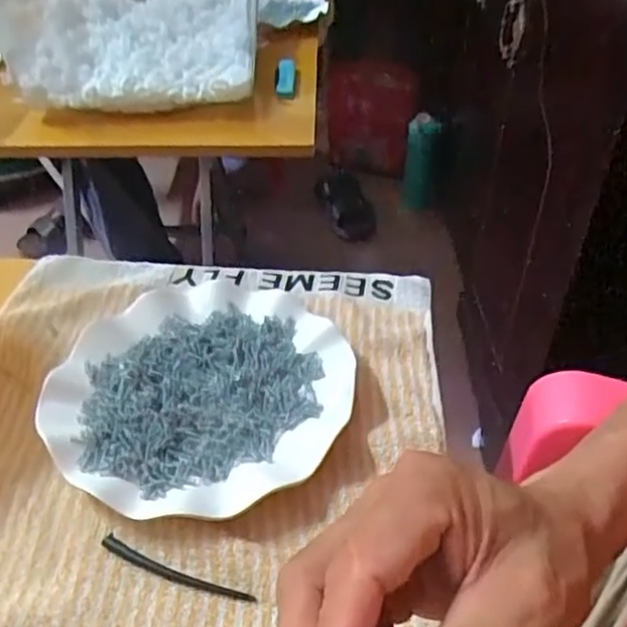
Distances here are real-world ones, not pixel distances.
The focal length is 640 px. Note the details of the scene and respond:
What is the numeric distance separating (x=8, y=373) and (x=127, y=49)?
0.50 metres

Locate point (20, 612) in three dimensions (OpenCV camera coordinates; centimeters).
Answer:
(-14.3, 14.6, 31.2)

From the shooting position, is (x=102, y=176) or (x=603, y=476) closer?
(x=603, y=476)

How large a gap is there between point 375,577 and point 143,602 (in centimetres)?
17.0

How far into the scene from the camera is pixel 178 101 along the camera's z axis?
2.394 ft

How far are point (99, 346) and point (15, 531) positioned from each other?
0.13m

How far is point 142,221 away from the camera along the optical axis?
1.19m

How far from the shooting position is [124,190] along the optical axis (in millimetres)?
1131

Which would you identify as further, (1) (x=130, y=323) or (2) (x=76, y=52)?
(2) (x=76, y=52)

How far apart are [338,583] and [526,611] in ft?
0.20

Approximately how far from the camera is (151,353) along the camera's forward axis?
0.42m

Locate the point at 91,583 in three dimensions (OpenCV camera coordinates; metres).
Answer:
(-0.113, 0.137, 0.324)

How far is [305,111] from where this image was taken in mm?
780

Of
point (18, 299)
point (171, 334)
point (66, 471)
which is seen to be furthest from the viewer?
point (18, 299)

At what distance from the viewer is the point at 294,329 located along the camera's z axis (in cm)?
43.9

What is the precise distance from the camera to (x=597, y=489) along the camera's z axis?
0.27 m

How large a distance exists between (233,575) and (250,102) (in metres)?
0.56

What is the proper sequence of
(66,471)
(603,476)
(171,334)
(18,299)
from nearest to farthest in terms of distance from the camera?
(603,476) → (66,471) → (171,334) → (18,299)

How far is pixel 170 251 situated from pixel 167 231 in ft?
0.13

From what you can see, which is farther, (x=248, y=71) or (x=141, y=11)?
(x=141, y=11)

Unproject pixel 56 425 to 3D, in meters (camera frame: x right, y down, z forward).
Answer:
(-0.150, 0.066, 0.372)

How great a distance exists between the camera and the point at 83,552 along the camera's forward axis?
33.8 centimetres

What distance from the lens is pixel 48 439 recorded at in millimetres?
361
